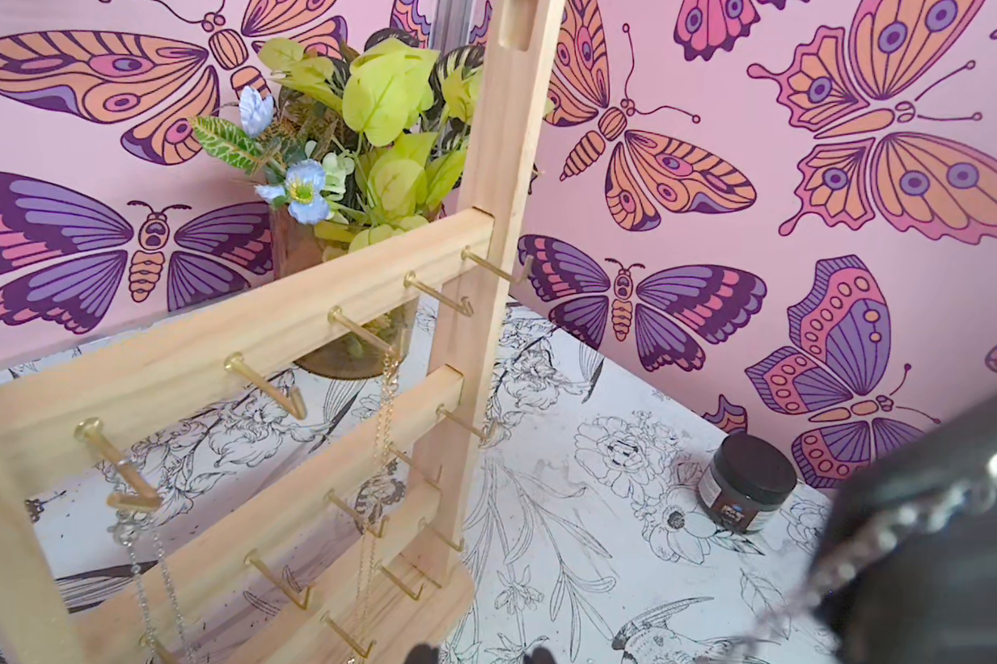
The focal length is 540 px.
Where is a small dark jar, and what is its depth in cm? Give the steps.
Pixel: (749, 480)
Edge pixels: (710, 519), (776, 446)
Span in the image = √((776 - 710)² + (519 - 446)²) = 98 px
Physical span ≈ 9.1 cm
Depth = focal length · physical span / span in the image = 540 · 9.1 / 98 = 50.1 cm
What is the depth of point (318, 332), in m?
0.186
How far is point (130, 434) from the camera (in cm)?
14.1
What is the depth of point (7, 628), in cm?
12.5
